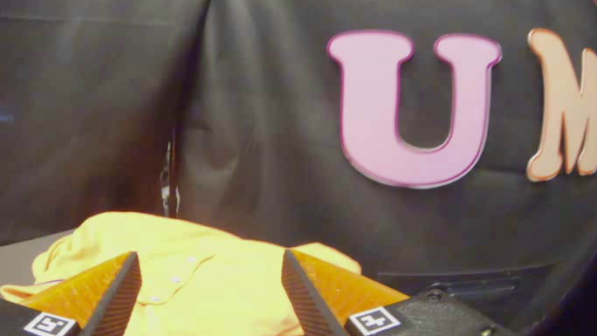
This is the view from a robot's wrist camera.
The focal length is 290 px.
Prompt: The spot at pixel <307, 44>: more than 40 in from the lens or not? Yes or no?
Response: no

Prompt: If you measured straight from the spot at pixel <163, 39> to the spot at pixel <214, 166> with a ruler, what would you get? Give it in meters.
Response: roughly 0.325 m

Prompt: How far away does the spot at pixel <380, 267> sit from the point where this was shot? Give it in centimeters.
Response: The camera is 47.9 cm from the spot at pixel <380, 267>.

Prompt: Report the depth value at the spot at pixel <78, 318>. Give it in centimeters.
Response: Depth: 6.5 cm.

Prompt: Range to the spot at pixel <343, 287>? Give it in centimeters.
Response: Estimated at 11.5 cm.

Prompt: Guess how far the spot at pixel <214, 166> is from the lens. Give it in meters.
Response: It's 0.533 m away.

